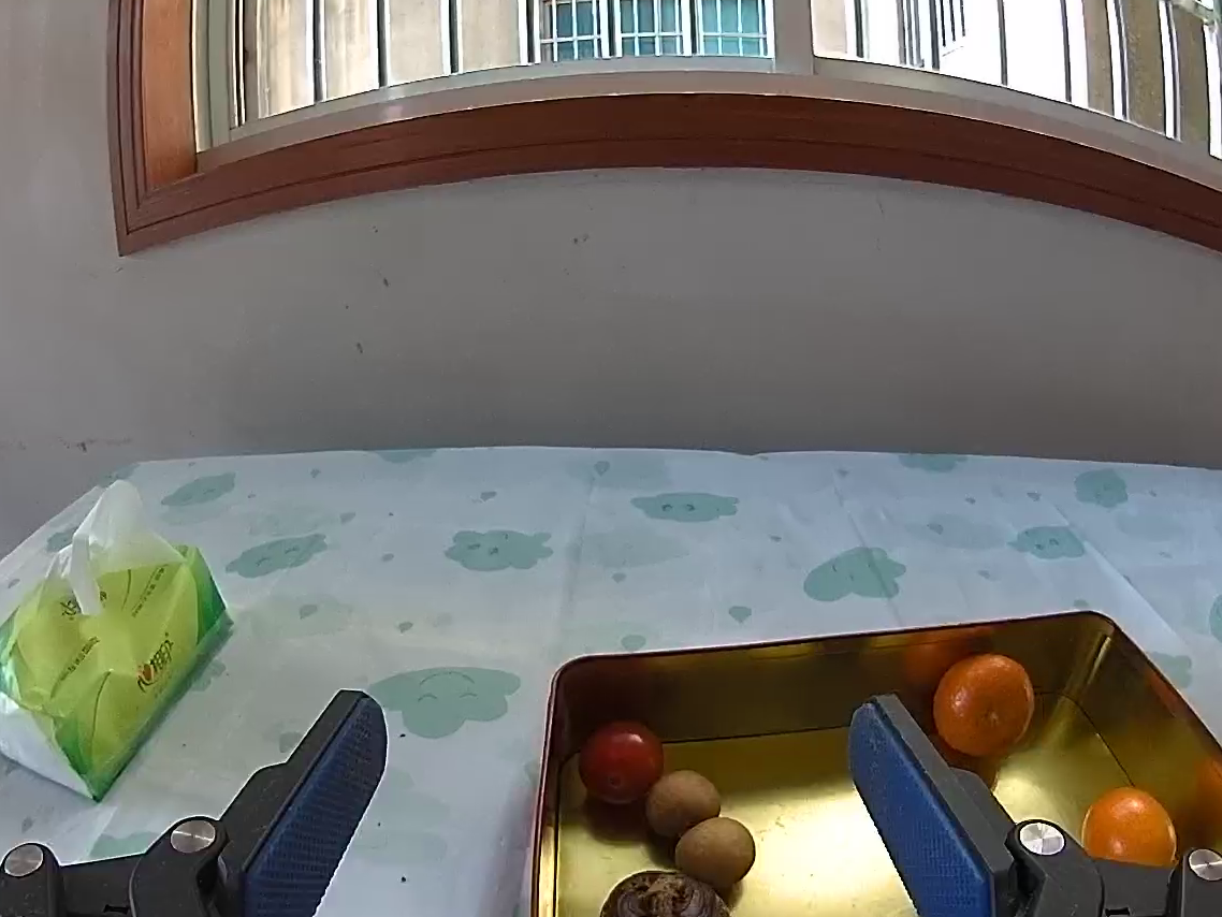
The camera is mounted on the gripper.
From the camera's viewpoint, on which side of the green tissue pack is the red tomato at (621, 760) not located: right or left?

left

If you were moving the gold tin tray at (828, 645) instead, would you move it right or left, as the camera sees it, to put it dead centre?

left

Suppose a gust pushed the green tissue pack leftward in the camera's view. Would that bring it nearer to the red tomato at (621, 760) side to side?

no

